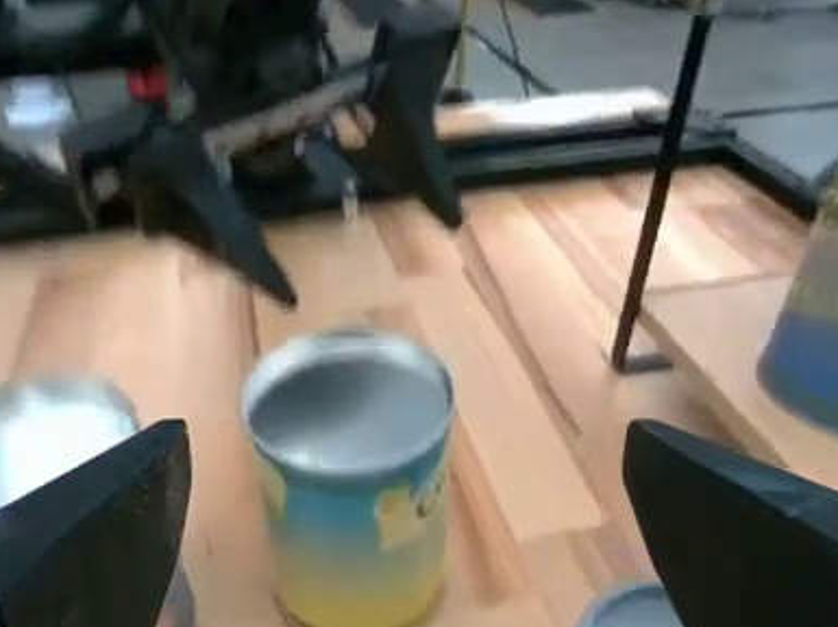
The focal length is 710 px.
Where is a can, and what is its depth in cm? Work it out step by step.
Position in the image: (349, 392)
Edges: (262, 490), (445, 490)
Size in pixels = 445 - 262 = 183 px
Physical size ≈ 5.7 cm
Distance from the camera = focal length · physical size / size in pixels = 710 · 5.7 / 183 = 22.1 cm
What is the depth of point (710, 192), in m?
0.534
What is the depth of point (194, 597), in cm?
27.2
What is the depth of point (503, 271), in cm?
45.4
